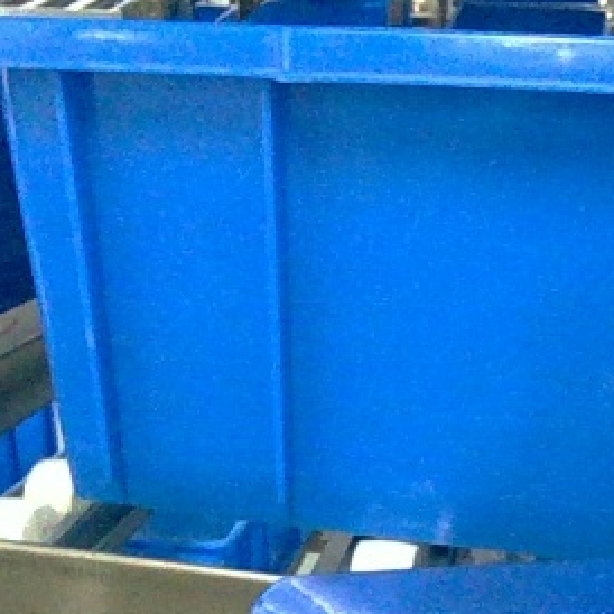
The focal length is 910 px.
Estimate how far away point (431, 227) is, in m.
0.272
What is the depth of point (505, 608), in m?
0.066
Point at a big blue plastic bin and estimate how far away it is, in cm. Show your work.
Location: (397, 370)
Edge pixels: (507, 547), (533, 39)
Span in pixels = sqrt((533 - 507)^2 + (547 - 39)^2) = 509 px
Real span: about 16.0 cm
Distance = focal length * real span / span in pixels = 910 * 16.0 / 509 = 28.6 cm
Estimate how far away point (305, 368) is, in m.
0.300
